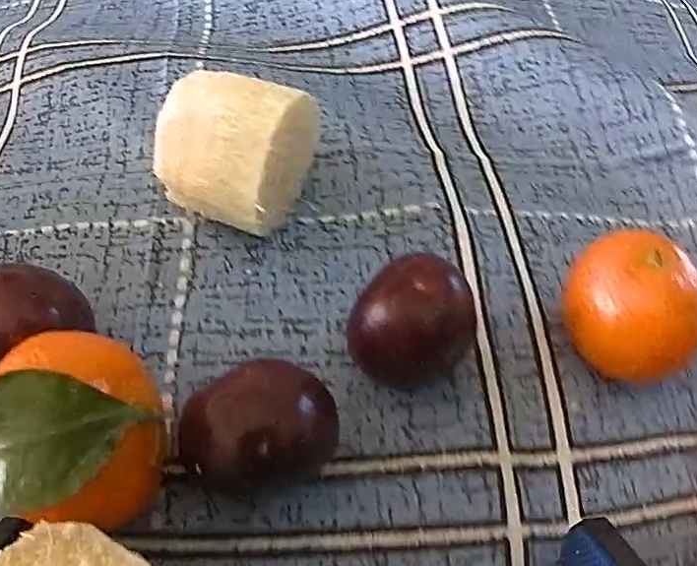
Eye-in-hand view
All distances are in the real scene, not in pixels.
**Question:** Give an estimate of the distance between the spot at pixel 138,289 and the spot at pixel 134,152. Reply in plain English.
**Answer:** Close to 5.1 cm.

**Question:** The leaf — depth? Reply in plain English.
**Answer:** Depth: 8.3 cm.

